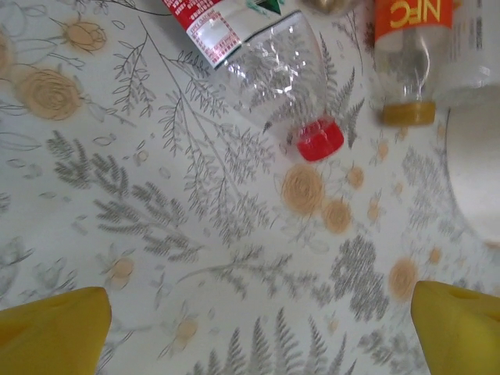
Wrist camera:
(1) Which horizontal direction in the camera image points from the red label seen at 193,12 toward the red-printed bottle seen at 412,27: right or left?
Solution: right
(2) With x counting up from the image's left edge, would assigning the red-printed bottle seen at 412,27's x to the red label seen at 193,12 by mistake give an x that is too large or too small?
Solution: too large
